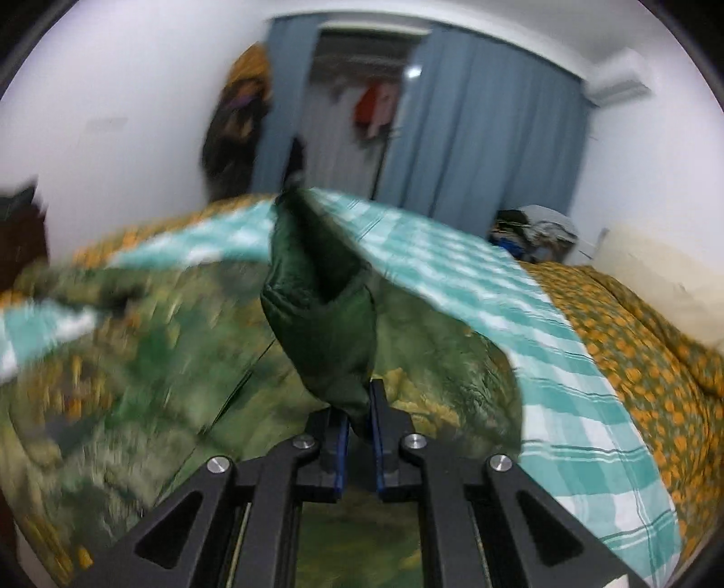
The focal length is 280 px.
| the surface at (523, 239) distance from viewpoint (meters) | 2.04 |
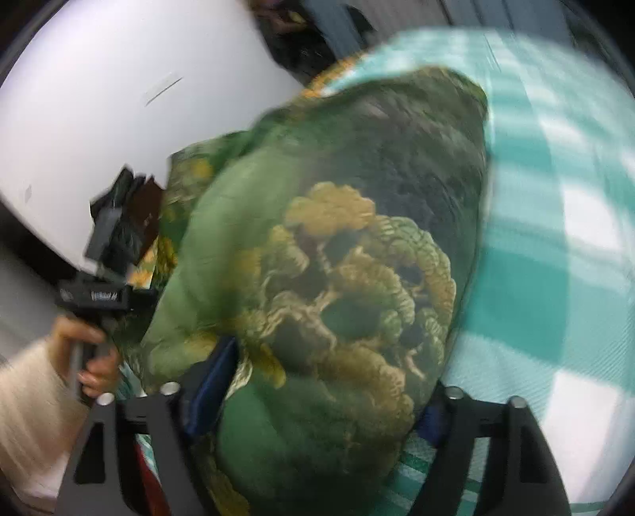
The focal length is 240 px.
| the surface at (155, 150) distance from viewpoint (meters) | 1.29 |
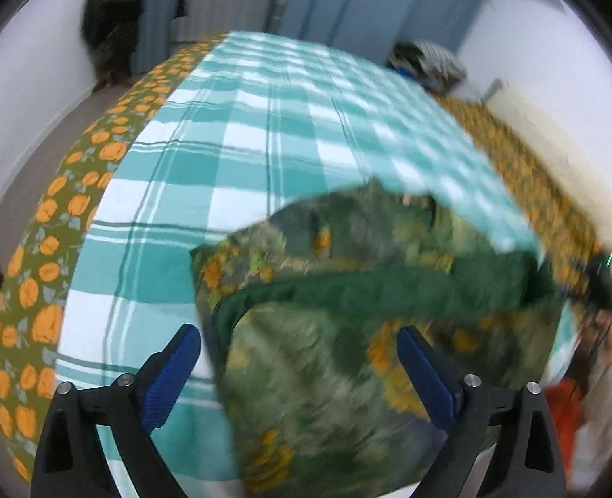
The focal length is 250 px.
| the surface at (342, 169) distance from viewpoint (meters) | 0.43 |
